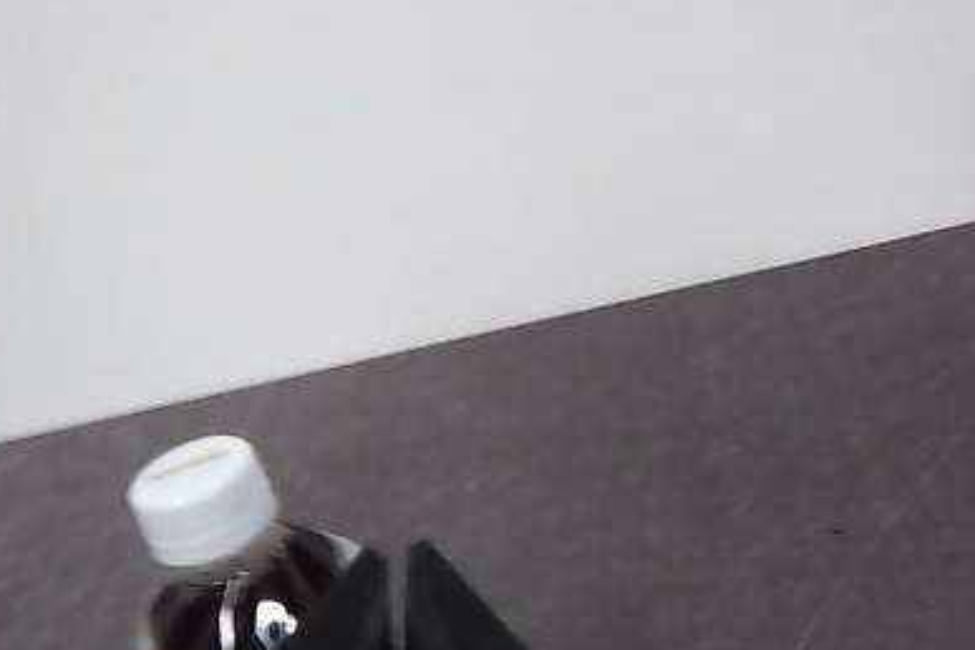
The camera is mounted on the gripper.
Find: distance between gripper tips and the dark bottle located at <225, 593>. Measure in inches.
5.7 in
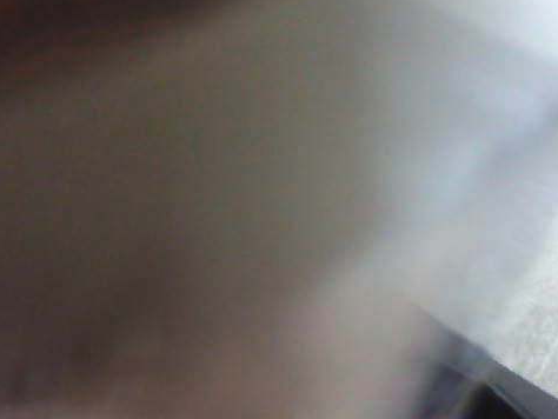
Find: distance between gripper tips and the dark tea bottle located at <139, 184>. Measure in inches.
4.1 in
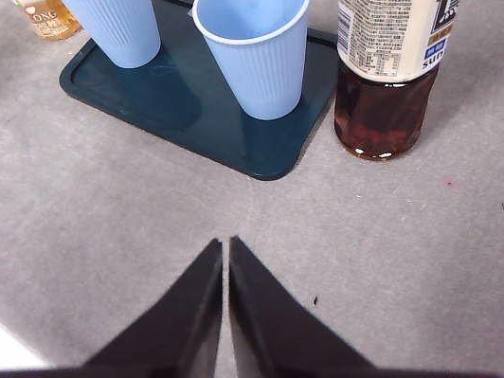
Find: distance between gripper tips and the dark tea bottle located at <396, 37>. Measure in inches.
6.5 in
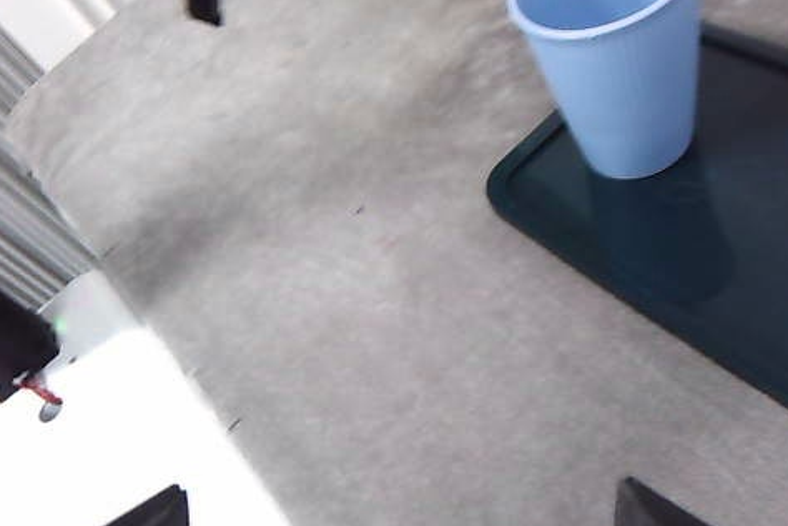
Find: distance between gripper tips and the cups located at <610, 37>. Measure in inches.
10.0 in
